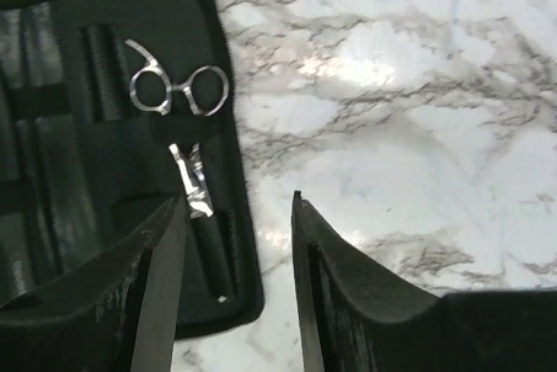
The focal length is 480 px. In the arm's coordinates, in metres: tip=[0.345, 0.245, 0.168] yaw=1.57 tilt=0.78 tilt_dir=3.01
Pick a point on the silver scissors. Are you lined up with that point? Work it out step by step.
Silver scissors: pixel (189, 166)
Going straight down, the gripper lands at: (216, 158)
Gap right in the image ≈ -0.016 m
Gap up in the image ≈ -0.005 m
Image right, in the arm's axes = (cos(yaw), sin(yaw)) = (cos(1.57), sin(1.57)) = (0.001, 1.000)
Image up, in the arm's axes = (-sin(yaw), cos(yaw)) = (-1.000, 0.001)
Move = gap right × image right + gap up × image up = -0.016 × (0.001, 1.000) + (-0.005) × (-1.000, 0.001) = (0.005, -0.016) m
New position = tip + move = (0.345, 0.245) + (0.005, -0.016) = (0.350, 0.229) m
Length of the move = √(0.005² + (-0.016)²) = 0.017 m
Lined up (within 0.02 m)? 0.017 < 0.02, so yes
